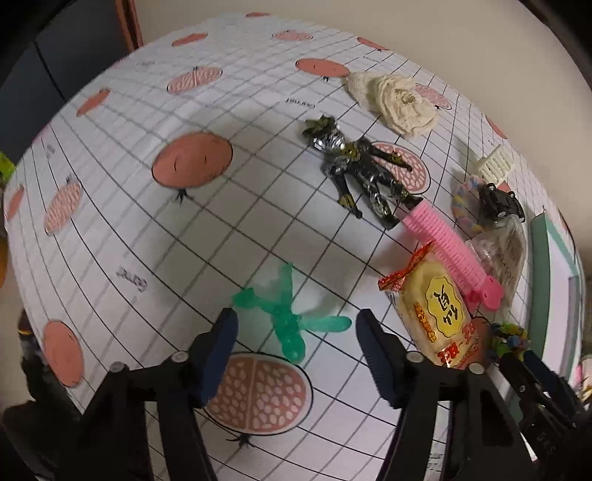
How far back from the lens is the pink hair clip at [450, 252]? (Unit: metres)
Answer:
0.137 m
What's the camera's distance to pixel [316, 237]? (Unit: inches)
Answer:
6.0 in
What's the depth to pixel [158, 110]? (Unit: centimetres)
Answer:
17.7 cm
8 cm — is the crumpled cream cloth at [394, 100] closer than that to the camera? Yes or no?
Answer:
no
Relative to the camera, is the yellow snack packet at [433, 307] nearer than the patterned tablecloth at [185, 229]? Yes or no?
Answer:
yes
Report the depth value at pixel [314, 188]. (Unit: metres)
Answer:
0.164 m
